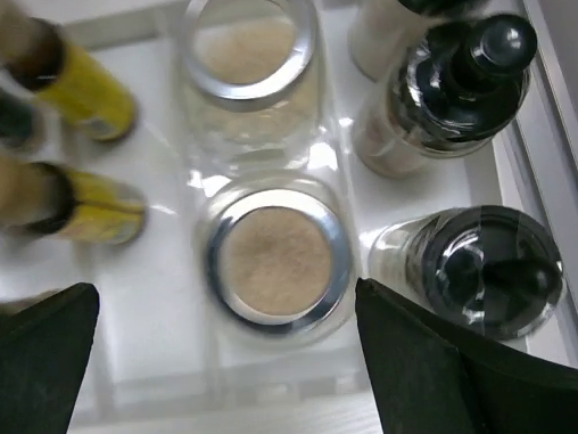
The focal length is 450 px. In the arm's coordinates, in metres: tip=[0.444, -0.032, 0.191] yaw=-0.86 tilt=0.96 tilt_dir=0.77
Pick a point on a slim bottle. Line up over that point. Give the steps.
Slim bottle: at (42, 60)
Where the gripper would land: (254, 280)
Gap right in the image: about -0.092 m
Gap up in the image: about 0.106 m
Image right, in the arm's axes = (cos(yaw), sin(yaw)) = (cos(-0.86), sin(-0.86)) = (0.652, -0.758)
Image up, in the arm's axes = (-sin(yaw), cos(yaw)) = (0.758, 0.652)
Move = gap right * image right + gap up * image up = -0.092 * (0.652, -0.758) + 0.106 * (0.758, 0.652) = (0.020, 0.139) m
Target = tip + move = (0.444, -0.032) + (0.020, 0.139) = (0.464, 0.107) m
Length of the move = sqrt(0.020^2 + 0.139^2) = 0.140 m
Lined up before the move (within 0.02 m)? 0.140 >= 0.02, so no
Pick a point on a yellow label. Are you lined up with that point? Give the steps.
Yellow label: at (91, 98)
Where the gripper would land: (254, 280)
Gap right in the image: about -0.087 m
Gap up in the image: about 0.104 m
Image right, in the arm's axes = (cos(yaw), sin(yaw)) = (cos(-0.86), sin(-0.86)) = (0.652, -0.758)
Image up, in the arm's axes = (-sin(yaw), cos(yaw)) = (0.758, 0.652)
Move = gap right * image right + gap up * image up = -0.087 * (0.652, -0.758) + 0.104 * (0.758, 0.652) = (0.022, 0.134) m
Target = tip + move = (0.444, -0.032) + (0.022, 0.134) = (0.466, 0.102) m
Length of the move = sqrt(0.022^2 + 0.134^2) = 0.136 m
Lined up (within 0.02 m)? 0.136 >= 0.02, so no
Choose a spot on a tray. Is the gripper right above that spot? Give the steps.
Tray: at (164, 360)
Where the gripper would land: (254, 280)
Gap right in the image: about -0.065 m
Gap up in the image: about -0.055 m
Image right, in the arm's axes = (cos(yaw), sin(yaw)) = (cos(-0.86), sin(-0.86)) = (0.652, -0.758)
Image up, in the arm's axes = (-sin(yaw), cos(yaw)) = (0.758, 0.652)
Move = gap right * image right + gap up * image up = -0.065 * (0.652, -0.758) + (-0.055) * (0.758, 0.652) = (-0.084, 0.013) m
Target = tip + move = (0.444, -0.032) + (-0.084, 0.013) = (0.360, -0.019) m
Length of the move = sqrt((-0.084)^2 + 0.013^2) = 0.085 m
Lined up (within 0.02 m)? 0.085 >= 0.02, so no
